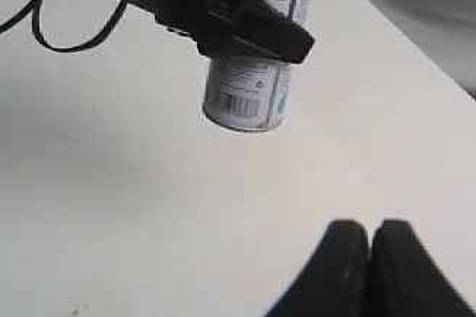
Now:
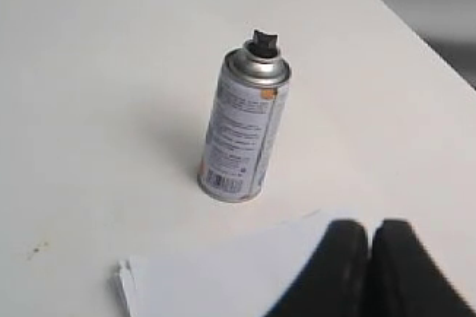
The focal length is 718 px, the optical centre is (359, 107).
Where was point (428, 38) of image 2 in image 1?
[463, 84]
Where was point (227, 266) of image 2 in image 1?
out of view
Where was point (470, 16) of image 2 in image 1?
out of view
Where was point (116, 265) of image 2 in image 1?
out of view
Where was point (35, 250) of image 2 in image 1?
[74, 313]
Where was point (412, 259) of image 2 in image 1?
on the gripper
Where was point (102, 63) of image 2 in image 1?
[144, 122]
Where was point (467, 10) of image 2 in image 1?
out of view
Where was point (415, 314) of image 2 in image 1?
on the gripper
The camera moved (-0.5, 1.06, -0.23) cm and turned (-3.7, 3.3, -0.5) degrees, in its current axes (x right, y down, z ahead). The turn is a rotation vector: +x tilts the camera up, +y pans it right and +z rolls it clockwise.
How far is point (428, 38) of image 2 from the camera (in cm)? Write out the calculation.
Match in image 1: (463, 84)
Lens distortion: small
Corrected for the turn = (463, 84) rotated by (3.7, -3.3, 0.5) degrees = (422, 38)
Shift in x = 422 - 428 = -6 px, too small to triangulate
Depth by eye ≈ 130.6 cm
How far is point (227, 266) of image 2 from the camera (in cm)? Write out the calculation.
Match in image 1: out of view, so can't triangulate
Depth by eye ≈ 57.9 cm
